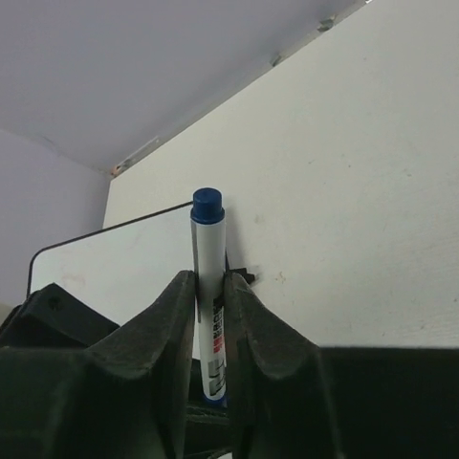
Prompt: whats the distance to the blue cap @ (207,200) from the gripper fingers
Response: 3.3 centimeters.

